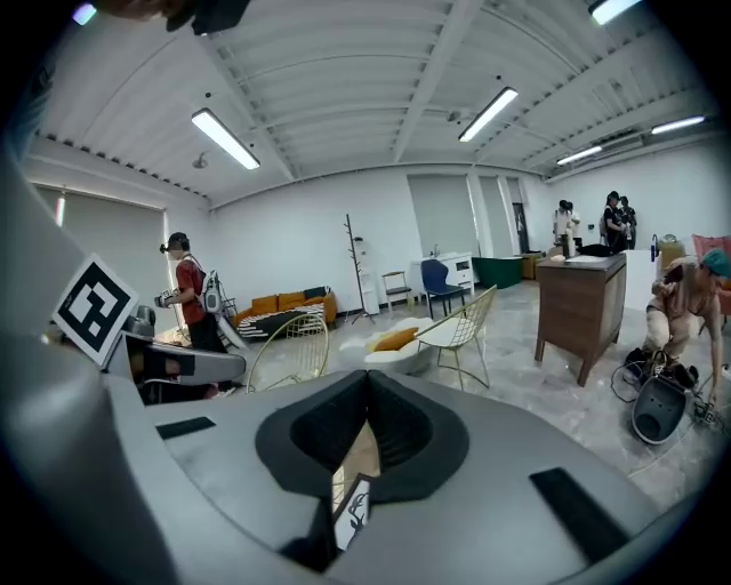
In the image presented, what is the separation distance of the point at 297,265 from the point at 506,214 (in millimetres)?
4834

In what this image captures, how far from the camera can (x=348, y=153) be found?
2.591m

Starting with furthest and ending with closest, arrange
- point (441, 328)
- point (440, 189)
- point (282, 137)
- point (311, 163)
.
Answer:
1. point (440, 189)
2. point (311, 163)
3. point (282, 137)
4. point (441, 328)

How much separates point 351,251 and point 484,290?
8.714 feet

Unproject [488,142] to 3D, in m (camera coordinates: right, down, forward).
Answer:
(2.300, -2.735, 2.313)

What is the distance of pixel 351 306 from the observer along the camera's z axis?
10.793 feet

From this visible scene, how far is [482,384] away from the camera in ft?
3.182

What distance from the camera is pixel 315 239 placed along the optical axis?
10.062ft

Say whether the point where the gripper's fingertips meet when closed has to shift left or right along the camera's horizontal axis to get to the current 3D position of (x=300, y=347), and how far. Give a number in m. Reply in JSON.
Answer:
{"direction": "left", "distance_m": 0.912}

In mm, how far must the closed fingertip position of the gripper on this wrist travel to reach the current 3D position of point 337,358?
1878

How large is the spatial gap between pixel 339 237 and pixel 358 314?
147.7 centimetres

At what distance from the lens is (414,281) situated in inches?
127.78

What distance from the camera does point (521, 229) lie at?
11.167 ft

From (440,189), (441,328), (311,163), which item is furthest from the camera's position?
(440,189)

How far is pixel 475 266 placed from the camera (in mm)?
3086

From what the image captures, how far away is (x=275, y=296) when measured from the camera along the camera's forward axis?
3.020 metres

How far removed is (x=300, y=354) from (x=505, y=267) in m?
3.655

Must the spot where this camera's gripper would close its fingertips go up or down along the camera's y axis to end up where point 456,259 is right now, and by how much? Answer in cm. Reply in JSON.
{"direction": "up", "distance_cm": 50.2}

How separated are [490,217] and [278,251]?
4.597 meters

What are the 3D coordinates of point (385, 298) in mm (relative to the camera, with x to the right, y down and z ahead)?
(345, 249, 3280)

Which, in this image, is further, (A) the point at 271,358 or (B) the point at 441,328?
(A) the point at 271,358

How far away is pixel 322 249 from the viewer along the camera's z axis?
3100 mm

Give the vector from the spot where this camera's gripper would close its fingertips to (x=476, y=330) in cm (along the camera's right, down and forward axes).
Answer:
(64.1, 20.9, 78.4)

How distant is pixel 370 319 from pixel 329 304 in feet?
2.372

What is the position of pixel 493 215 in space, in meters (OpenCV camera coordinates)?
(2.915, -1.623, 3.308)
